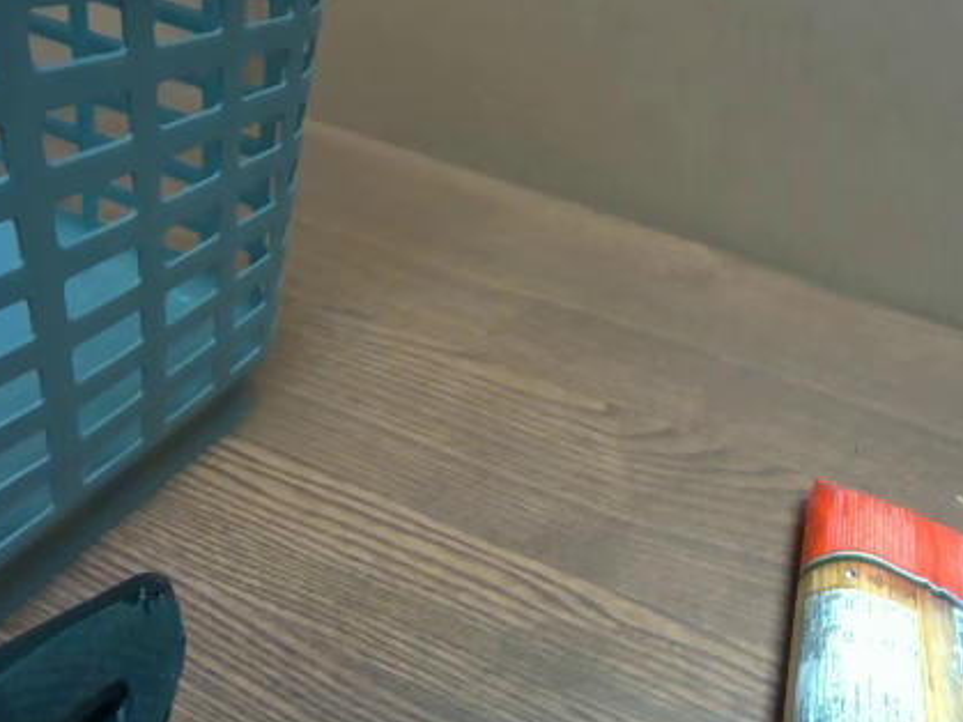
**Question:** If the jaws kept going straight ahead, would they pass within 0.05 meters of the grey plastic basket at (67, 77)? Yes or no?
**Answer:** No.

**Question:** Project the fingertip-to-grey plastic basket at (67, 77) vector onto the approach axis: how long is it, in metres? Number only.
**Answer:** 0.11

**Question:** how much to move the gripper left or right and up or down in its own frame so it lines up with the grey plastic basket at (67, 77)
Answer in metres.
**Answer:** left by 0.11; up by 0.05

